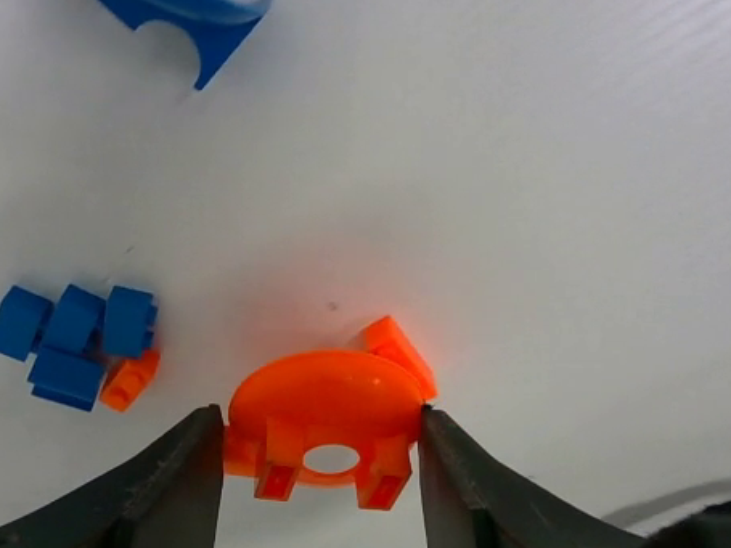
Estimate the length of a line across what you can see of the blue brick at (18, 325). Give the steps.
Real size ≈ 1.7 cm
Opposite edges: (6, 356), (31, 293)
Apparent size = √((31 − 6)² + (356 − 293)²) = 68 px
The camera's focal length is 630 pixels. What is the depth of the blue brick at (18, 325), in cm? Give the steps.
Distance from the camera = focal length × real size ÷ apparent size = 630 × 1.7 ÷ 68 = 15.8 cm
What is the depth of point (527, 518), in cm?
8.2
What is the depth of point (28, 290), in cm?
15.4
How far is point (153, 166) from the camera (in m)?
0.136
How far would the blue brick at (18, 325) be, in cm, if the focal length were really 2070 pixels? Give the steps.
Distance from the camera = focal length × real size ÷ apparent size = 2070 × 1.7 ÷ 68 = 51.8 cm
